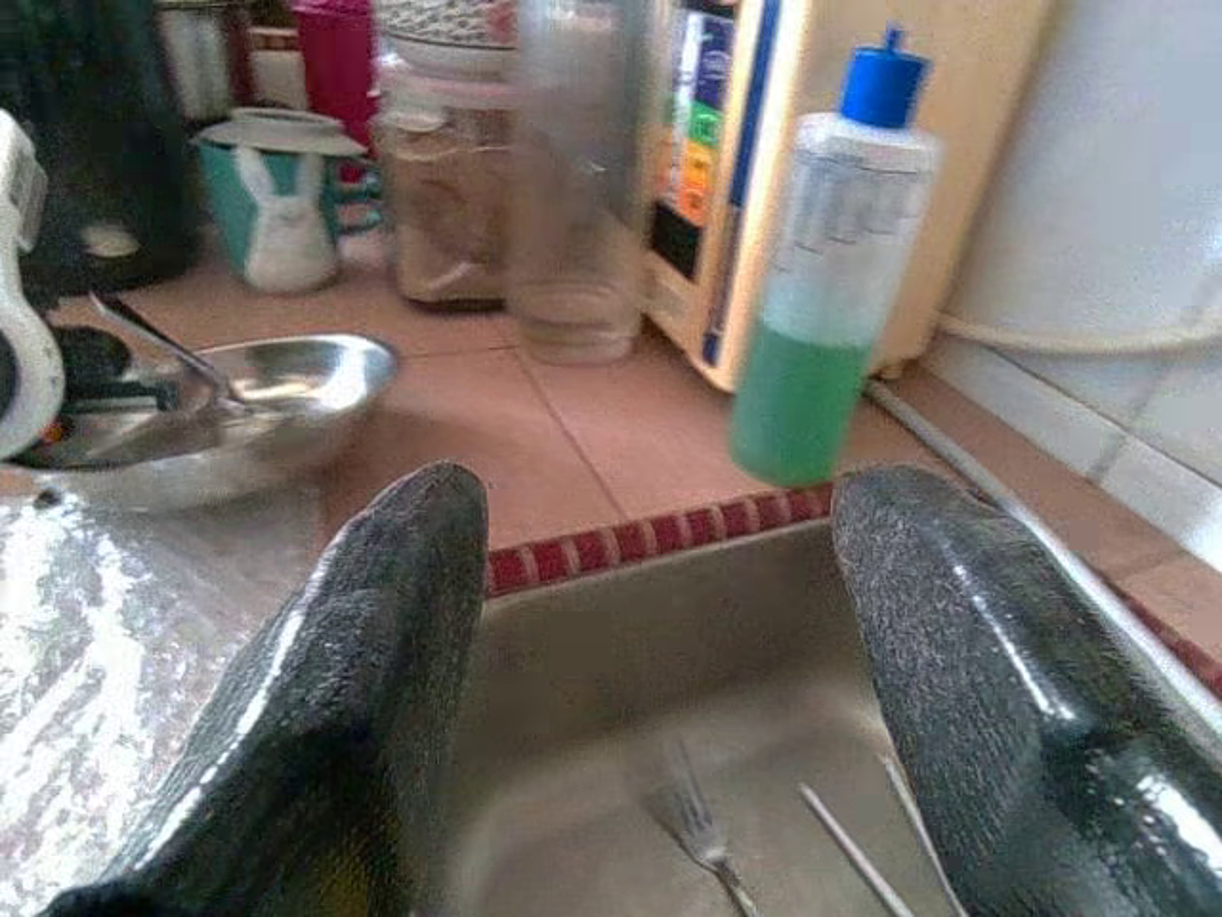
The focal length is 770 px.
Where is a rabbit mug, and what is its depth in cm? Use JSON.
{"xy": [277, 201], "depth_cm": 47.6}
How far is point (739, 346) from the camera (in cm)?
41.0
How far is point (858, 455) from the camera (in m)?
0.432
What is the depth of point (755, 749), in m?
0.443
